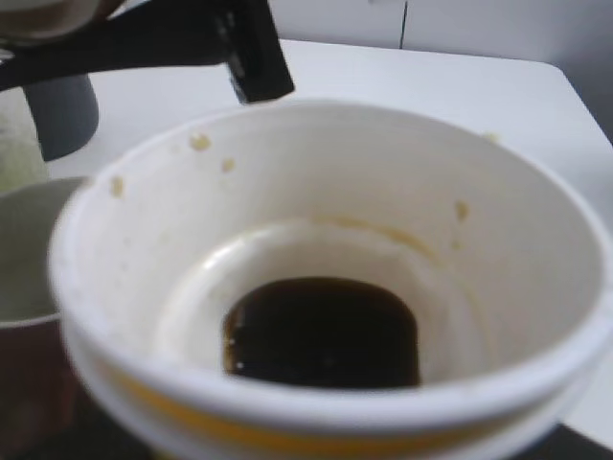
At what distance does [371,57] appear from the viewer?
0.563 m

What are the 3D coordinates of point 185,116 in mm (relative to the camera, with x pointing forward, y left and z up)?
(417, 107, 86)

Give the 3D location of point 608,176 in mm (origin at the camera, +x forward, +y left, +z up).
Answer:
(376, -239, 29)

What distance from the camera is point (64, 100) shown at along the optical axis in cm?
34.8

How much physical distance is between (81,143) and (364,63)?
1.061ft

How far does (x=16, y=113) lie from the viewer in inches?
8.90

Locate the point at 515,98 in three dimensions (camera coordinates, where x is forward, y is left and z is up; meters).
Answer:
(0.485, -0.214, 0.118)

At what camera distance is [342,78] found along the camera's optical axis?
51.0cm

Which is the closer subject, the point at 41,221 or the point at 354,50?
the point at 41,221

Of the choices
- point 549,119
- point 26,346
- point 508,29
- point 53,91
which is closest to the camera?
point 26,346

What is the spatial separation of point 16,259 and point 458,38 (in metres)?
0.548

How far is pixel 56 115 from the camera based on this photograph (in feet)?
1.131

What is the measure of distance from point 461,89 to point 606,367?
0.340 metres

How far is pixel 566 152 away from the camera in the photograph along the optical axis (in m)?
0.402

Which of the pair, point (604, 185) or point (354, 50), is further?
point (354, 50)

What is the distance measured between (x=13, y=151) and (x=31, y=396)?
13.1cm

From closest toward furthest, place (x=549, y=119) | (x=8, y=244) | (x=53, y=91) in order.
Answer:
(x=8, y=244), (x=53, y=91), (x=549, y=119)

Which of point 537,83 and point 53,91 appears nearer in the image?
point 53,91

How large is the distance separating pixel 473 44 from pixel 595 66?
14.8 cm

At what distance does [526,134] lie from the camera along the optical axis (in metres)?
0.425

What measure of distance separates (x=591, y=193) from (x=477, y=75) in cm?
22.4

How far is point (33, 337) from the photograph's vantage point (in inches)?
5.22

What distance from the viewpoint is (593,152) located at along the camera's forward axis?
404 millimetres
